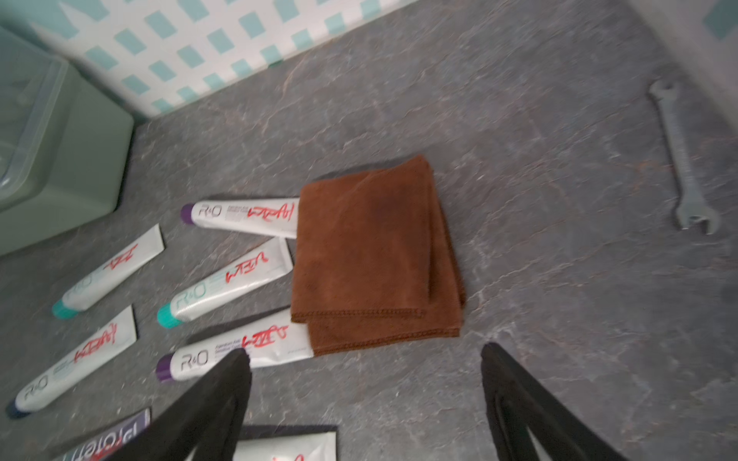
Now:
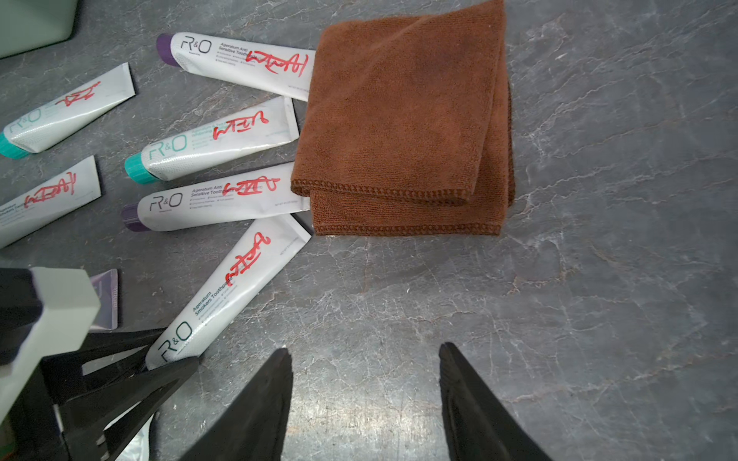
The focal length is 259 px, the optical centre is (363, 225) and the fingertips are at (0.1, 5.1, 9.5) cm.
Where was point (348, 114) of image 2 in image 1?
[327, 251]
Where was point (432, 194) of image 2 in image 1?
[398, 312]
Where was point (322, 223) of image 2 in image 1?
[318, 346]
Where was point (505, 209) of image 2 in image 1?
[458, 313]
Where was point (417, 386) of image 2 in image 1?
out of view
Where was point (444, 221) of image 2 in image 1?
[414, 329]
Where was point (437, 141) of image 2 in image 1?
[395, 266]
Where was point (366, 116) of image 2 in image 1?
[341, 251]
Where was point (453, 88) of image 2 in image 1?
[400, 223]
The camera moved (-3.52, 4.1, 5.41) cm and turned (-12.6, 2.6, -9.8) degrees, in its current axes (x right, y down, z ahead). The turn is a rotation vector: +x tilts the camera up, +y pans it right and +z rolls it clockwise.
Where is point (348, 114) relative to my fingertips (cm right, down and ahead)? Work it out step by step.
In image 1: (327, 251)
Lens distortion: small, but non-square pixels can throw off triangulation
Estimated depth ≈ 20.2 cm
Right of the camera ≈ -1.2 cm
Down from the camera ≈ -8.1 cm
From the fingertips = (right, down, depth) - fingertips = (-1.2, -8.1, 20.2) - (0.1, 5.1, 9.5) = (-1.3, -13.2, 10.7) cm
Between the fingers? no
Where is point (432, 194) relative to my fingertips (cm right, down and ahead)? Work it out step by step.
In image 1: (398, 312)
Lens distortion: small, but non-square pixels can throw off triangulation
Estimated depth ≈ 17.3 cm
Right of the camera ≈ 4.6 cm
Down from the camera ≈ -1.9 cm
From the fingertips = (right, down, depth) - fingertips = (4.6, -1.9, 17.3) - (0.1, 5.1, 9.5) = (4.5, -7.0, 7.8) cm
Between the fingers? no
